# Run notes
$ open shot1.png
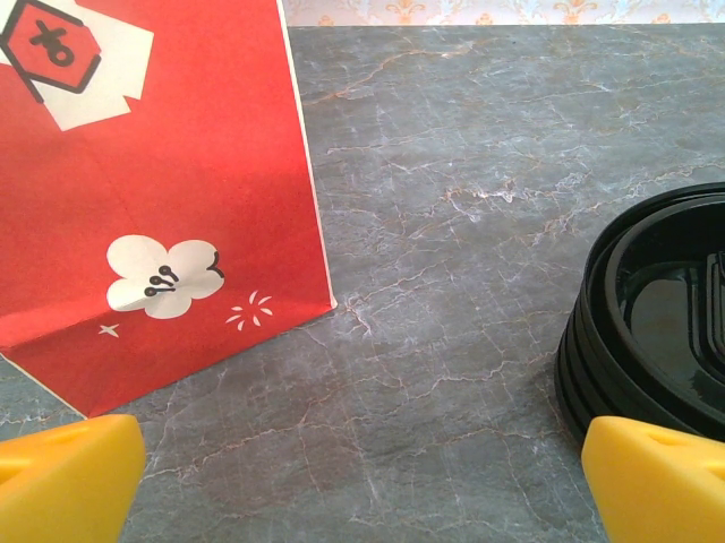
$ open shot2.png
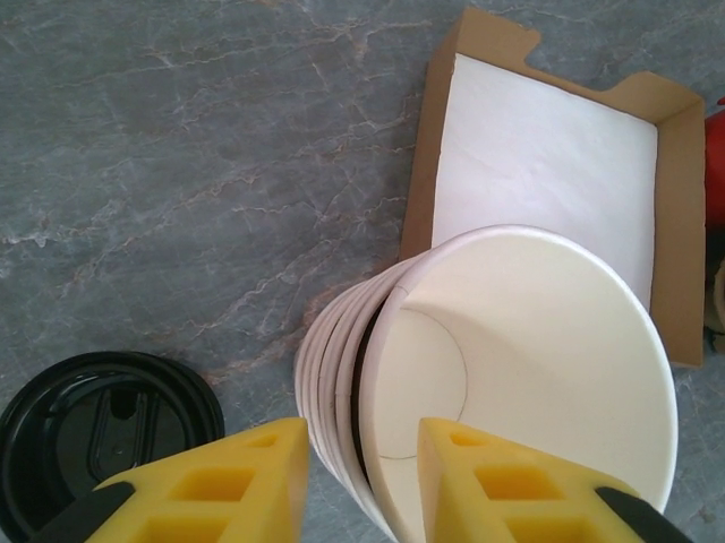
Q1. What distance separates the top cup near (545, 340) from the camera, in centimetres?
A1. 14.8 centimeters.

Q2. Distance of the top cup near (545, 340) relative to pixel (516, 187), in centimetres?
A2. 20.3 centimeters.

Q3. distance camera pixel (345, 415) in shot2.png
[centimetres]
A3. 10.6 centimeters.

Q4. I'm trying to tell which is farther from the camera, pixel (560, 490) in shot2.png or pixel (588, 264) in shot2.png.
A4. Pixel (588, 264) in shot2.png.

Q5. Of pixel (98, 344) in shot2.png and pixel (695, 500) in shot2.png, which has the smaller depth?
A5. Pixel (98, 344) in shot2.png.

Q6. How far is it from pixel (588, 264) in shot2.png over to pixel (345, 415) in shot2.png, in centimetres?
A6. 7.4 centimeters.

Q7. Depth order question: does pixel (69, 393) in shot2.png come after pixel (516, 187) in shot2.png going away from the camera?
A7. No.

